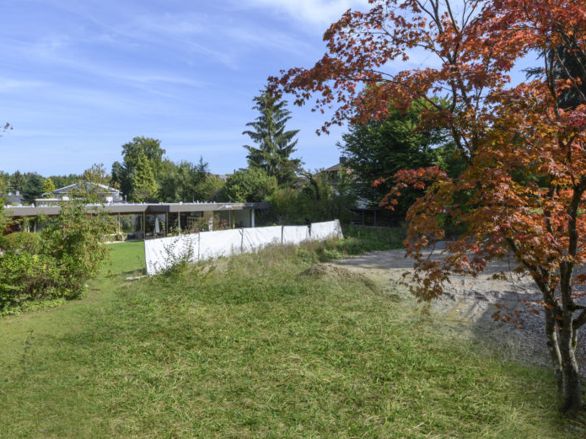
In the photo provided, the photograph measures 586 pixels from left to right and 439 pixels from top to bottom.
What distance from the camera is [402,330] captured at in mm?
6803

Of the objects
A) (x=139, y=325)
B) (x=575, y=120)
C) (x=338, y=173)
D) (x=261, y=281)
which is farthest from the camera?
(x=338, y=173)

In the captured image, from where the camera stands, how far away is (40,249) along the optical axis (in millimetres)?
9673

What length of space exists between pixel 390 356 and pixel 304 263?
7.84 m

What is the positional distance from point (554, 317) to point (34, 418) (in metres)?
5.33

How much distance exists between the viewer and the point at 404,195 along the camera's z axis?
75.9 ft

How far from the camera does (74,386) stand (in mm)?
4605

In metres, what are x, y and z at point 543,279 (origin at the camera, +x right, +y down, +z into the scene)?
(2.39, 0.56, 3.97)

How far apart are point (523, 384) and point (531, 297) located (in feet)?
15.2

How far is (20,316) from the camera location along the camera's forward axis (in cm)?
766

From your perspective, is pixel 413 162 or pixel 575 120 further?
pixel 413 162

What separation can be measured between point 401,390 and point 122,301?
6.51m

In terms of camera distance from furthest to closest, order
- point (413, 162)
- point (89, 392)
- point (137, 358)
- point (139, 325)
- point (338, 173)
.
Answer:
point (338, 173) > point (413, 162) > point (139, 325) > point (137, 358) > point (89, 392)

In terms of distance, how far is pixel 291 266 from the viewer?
40.8 feet

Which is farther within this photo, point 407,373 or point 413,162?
point 413,162

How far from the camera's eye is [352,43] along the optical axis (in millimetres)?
4754

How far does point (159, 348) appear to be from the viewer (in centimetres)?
586

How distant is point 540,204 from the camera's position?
4.26 meters

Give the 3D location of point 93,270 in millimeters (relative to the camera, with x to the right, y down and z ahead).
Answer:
(-4931, 1249, 9318)

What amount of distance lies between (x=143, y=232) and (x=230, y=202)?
6.50 m

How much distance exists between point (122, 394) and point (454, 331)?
5245 mm

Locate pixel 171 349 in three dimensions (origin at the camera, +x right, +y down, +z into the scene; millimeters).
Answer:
(-1835, 1928, 5829)
